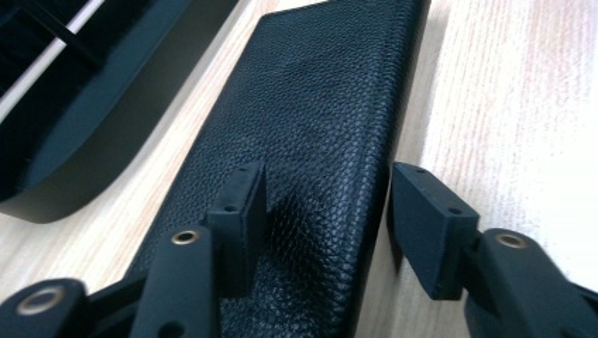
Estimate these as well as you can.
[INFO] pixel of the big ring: No big ring visible.
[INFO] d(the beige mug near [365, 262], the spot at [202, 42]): Not in the image.
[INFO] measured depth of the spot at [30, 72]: 41.8 cm.
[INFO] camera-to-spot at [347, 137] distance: 9.7 cm.
